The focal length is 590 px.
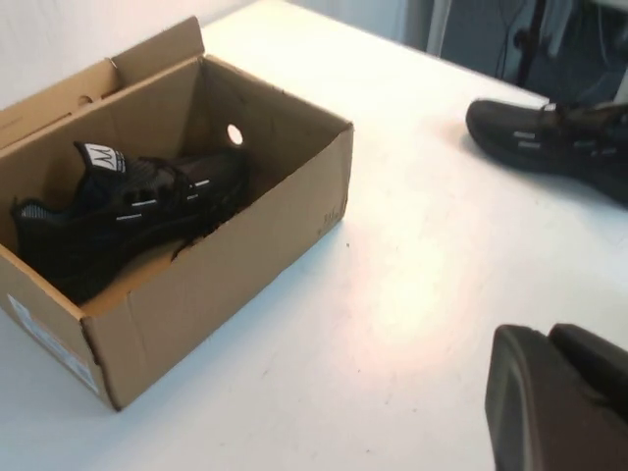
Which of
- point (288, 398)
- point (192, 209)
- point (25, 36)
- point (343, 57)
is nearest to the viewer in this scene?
point (288, 398)

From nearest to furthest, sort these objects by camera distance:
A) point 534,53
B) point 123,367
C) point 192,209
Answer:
point 123,367
point 192,209
point 534,53

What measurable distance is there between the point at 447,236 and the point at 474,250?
1.26 inches

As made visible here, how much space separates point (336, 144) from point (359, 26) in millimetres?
796

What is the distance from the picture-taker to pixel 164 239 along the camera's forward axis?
619 mm

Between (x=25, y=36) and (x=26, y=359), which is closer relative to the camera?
(x=26, y=359)

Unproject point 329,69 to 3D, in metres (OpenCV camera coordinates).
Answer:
(0.028, -0.266, 0.883)

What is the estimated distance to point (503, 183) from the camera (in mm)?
712

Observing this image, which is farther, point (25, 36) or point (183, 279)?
point (25, 36)

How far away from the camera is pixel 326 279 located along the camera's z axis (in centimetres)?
60.2

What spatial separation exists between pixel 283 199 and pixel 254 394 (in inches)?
6.74

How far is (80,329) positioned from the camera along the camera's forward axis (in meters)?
0.41

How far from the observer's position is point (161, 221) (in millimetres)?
595

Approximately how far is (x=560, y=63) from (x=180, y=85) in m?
0.89

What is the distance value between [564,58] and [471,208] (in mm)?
705

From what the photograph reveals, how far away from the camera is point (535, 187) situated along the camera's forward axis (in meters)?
0.71

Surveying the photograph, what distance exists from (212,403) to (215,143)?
0.34 metres

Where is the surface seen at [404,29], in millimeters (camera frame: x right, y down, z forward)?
(222, -516, 1411)

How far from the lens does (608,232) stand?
0.66 m

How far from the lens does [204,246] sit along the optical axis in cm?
46.2

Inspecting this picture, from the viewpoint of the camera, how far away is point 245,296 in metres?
0.57

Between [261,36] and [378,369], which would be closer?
[378,369]

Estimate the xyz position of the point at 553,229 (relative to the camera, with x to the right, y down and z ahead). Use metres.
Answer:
(0.268, -0.022, 0.661)
